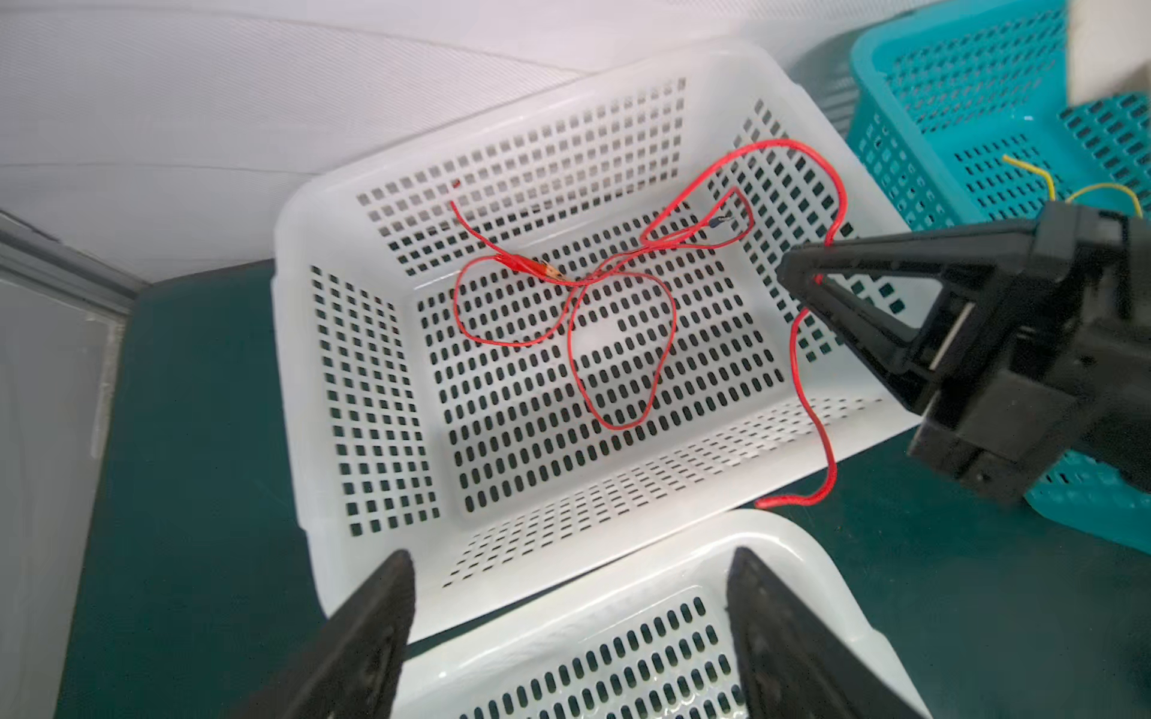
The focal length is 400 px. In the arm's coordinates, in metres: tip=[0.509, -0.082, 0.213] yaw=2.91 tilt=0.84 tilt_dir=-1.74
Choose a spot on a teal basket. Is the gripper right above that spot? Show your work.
Teal basket: at (961, 71)
Going straight down, the gripper lands at: (580, 546)
Offset right in the image ≈ 0.299 m
Offset up in the image ≈ 0.305 m
Image right, in the arm's axes = (cos(yaw), sin(yaw)) = (cos(2.91), sin(2.91)) = (-0.973, 0.230)
Image up, in the arm's axes = (-sin(yaw), cos(yaw)) = (-0.230, -0.973)
Move = offset right · image right + offset up · image up = 0.299 · (-0.973, 0.230) + 0.305 · (-0.230, -0.973) = (-0.361, -0.228) m
Goal = tip + move = (0.509, -0.082) + (-0.361, -0.228) = (0.148, -0.310) m
Length of the move = √((-0.361)² + (-0.228)²) = 0.427 m
Lined up (within 0.02 m)? 0.427 ≥ 0.02, so no
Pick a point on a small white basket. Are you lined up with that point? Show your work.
Small white basket: at (453, 455)
Going straight down, the gripper lands at: (580, 546)
Offset right in the image ≈ -0.098 m
Offset up in the image ≈ 0.052 m
Image right, in the arm's axes = (cos(yaw), sin(yaw)) = (cos(2.91), sin(2.91)) = (-0.973, 0.230)
Image up, in the arm's axes = (-sin(yaw), cos(yaw)) = (-0.230, -0.973)
Move = offset right · image right + offset up · image up = -0.098 · (-0.973, 0.230) + 0.052 · (-0.230, -0.973) = (0.083, -0.073) m
Goal = tip + move = (0.509, -0.082) + (0.083, -0.073) = (0.592, -0.155) m
Length of the move = √(0.083² + (-0.073)²) = 0.111 m
Lined up (within 0.02 m)? 0.111 ≥ 0.02, so no
